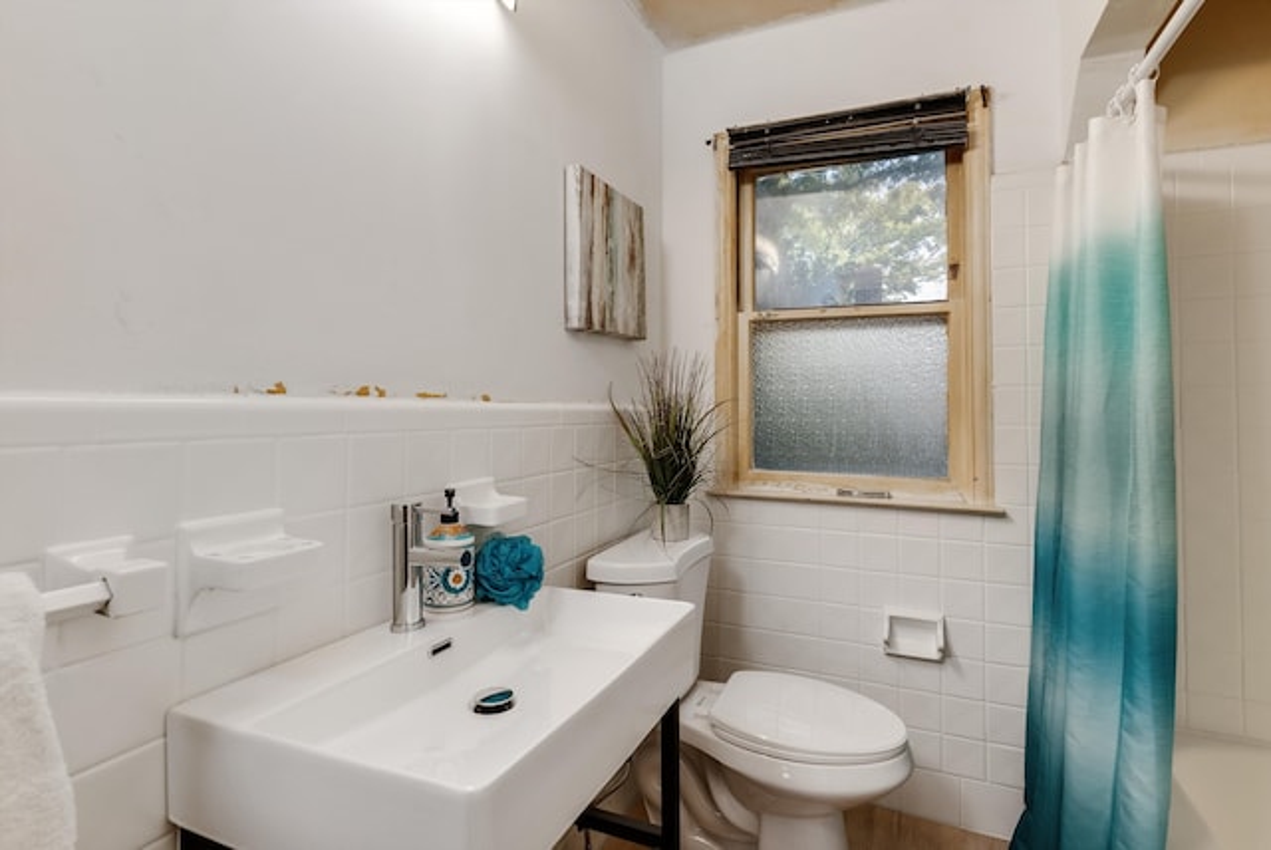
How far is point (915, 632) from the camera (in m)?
1.83
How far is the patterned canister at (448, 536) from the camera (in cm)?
105.9
